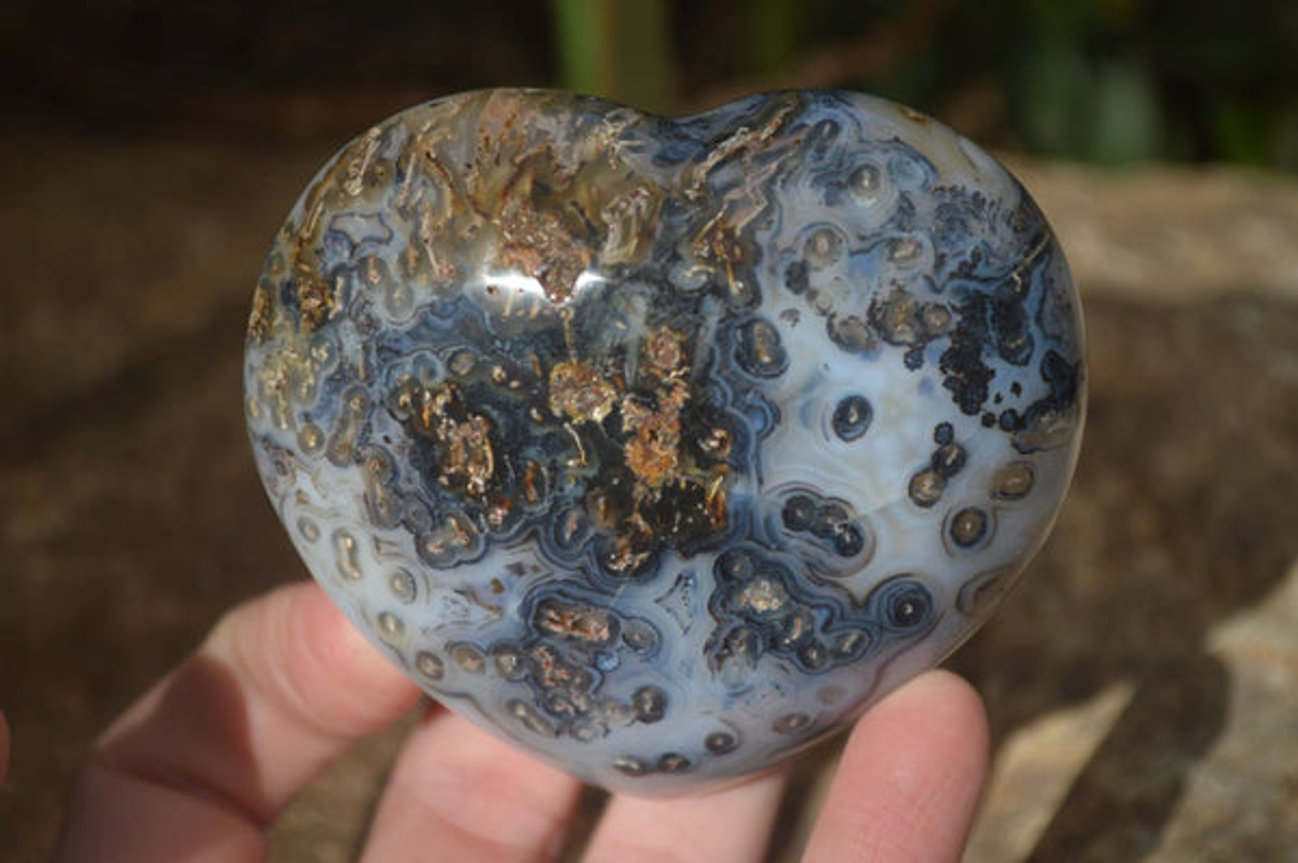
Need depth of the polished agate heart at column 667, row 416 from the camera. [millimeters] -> 244 mm.
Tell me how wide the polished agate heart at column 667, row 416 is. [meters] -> 0.094 m.
